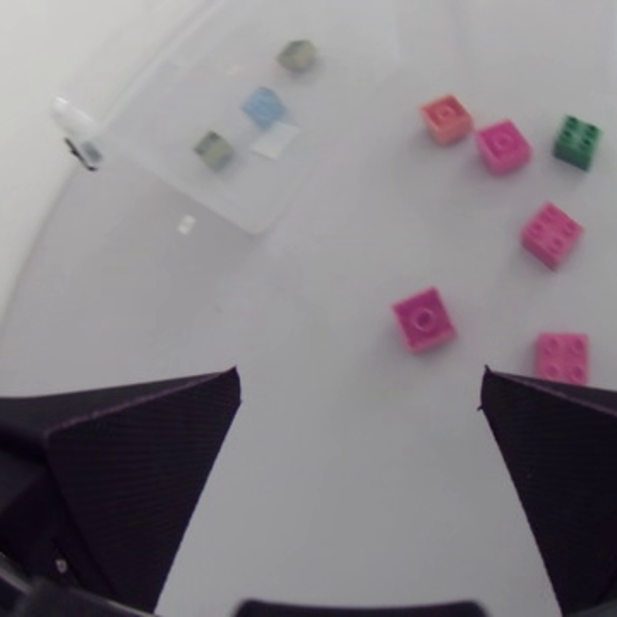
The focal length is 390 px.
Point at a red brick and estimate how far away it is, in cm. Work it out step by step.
Position in the image: (424, 321)
Edge pixels: (411, 295), (434, 349)
Apparent span = √((434 - 411)² + (349 - 295)²) = 59 px
True span ≈ 3.7 cm
Distance = focal length · true span / apparent span = 390 · 3.7 / 59 = 24.5 cm
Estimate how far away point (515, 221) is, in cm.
25.8
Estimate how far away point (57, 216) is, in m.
0.494
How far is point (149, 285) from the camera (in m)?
0.352
